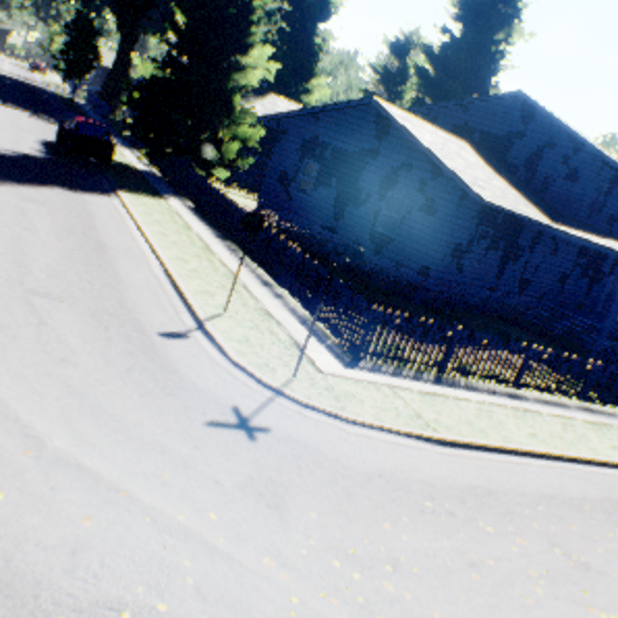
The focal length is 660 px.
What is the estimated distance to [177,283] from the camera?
15.5m

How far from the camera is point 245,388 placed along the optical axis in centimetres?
1107

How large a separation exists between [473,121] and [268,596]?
32013 mm

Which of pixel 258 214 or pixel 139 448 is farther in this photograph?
pixel 258 214

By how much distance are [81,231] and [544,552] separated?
1344cm

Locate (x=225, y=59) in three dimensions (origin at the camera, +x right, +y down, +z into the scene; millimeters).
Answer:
(-3761, -11413, 29814)

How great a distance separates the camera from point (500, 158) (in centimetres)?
3317

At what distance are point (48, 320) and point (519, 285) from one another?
22.7 metres

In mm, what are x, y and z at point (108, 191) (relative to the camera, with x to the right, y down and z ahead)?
(-7282, -4363, 24494)

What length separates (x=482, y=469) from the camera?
37.2 ft

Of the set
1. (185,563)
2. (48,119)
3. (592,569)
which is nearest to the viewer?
(185,563)

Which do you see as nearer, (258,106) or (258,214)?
(258,214)

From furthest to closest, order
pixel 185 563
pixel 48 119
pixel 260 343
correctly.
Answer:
pixel 48 119
pixel 260 343
pixel 185 563

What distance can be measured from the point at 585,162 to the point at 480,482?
78.5 ft

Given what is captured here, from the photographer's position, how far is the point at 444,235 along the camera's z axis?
2364cm

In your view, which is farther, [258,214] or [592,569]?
[258,214]

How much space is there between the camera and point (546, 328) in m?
30.3

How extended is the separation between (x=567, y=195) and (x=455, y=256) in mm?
9651

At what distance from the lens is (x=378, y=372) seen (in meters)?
14.3

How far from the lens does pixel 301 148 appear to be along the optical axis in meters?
28.9

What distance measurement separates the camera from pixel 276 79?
57926 millimetres

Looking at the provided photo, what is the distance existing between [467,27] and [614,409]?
40603 mm

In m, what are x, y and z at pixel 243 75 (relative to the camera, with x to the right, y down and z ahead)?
(-3.13, -11.46, 32.05)
